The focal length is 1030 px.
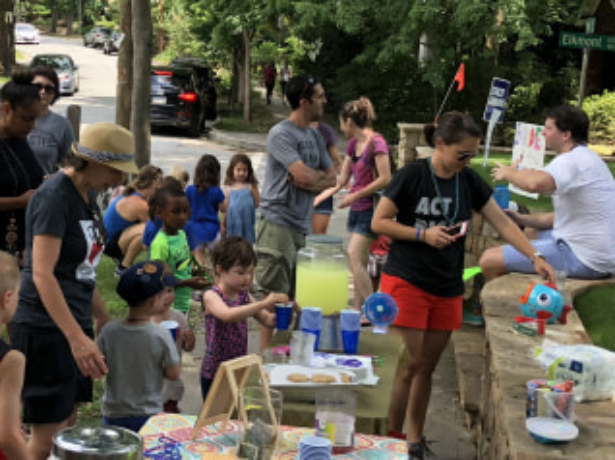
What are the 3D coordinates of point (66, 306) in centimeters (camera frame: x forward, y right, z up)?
(416, -99, -31)

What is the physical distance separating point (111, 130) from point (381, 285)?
259 cm

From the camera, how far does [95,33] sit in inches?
2891

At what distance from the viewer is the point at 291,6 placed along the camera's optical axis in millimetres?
23972

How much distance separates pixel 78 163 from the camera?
4.18m

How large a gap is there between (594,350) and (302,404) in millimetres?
1433

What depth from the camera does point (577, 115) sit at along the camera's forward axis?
7754 mm

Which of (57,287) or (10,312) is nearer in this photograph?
(10,312)

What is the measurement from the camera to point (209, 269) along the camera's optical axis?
764cm

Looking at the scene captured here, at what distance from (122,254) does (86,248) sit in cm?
320

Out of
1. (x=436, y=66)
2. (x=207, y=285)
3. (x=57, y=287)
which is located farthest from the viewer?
(x=436, y=66)

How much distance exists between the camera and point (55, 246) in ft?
13.6

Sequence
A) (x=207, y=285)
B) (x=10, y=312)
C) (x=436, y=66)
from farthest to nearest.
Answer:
(x=436, y=66) > (x=207, y=285) > (x=10, y=312)

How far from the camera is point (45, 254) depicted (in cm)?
411

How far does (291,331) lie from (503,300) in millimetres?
2112

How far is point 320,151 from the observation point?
7791 mm

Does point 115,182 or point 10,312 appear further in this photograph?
point 115,182

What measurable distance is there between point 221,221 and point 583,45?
31.8 feet

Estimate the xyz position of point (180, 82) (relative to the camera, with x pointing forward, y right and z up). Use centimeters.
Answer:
(2516, -312, 365)

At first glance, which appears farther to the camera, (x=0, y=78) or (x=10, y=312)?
(x=0, y=78)

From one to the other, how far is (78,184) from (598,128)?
73.5ft

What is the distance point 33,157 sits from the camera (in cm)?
558

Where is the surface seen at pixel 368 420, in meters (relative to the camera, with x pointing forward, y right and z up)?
(4.76, 0.26, -0.85)
